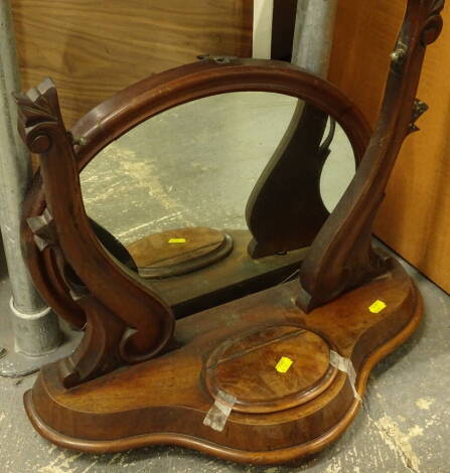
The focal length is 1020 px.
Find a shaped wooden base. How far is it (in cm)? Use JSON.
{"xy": [240, 373], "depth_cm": 154.5}
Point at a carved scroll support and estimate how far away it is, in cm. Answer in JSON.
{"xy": [86, 252], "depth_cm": 141.0}
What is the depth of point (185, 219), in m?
1.988
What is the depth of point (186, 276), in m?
1.781
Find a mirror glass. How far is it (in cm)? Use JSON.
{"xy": [197, 166], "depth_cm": 208.5}
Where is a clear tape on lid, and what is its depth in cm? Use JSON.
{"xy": [346, 369], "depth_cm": 157.8}
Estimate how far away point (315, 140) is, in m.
1.726
